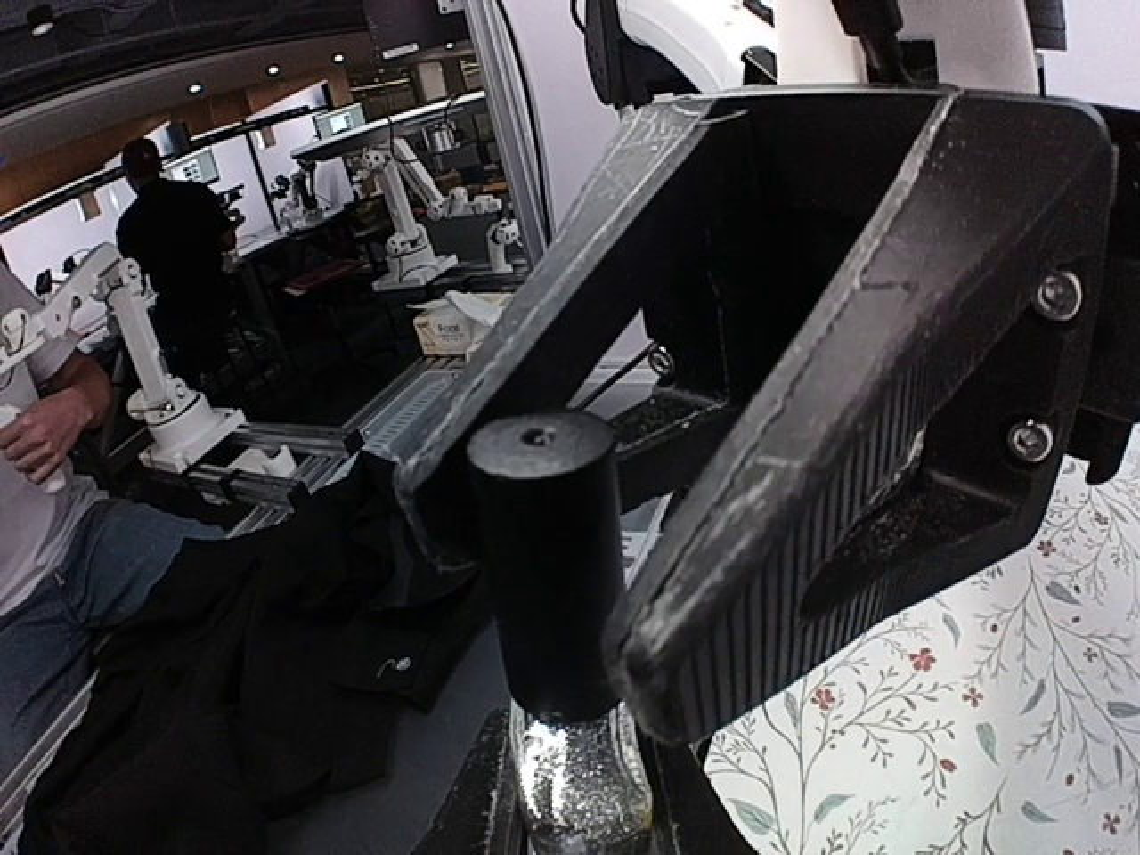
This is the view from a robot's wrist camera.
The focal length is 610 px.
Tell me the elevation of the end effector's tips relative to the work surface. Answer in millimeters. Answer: Roughly 268 millimetres.
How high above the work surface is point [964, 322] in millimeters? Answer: Roughly 338 millimetres.
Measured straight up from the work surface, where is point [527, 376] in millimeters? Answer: Roughly 330 millimetres.
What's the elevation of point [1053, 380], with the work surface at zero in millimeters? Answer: Roughly 321 millimetres.
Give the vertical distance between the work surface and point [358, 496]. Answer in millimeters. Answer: Roughly 24 millimetres.
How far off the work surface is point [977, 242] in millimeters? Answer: Roughly 343 millimetres.
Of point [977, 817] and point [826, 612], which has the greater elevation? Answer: Point [826, 612].
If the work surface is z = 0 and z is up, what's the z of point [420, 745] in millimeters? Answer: Roughly 0 millimetres.
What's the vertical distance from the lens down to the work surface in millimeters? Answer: Roughly 361 millimetres.
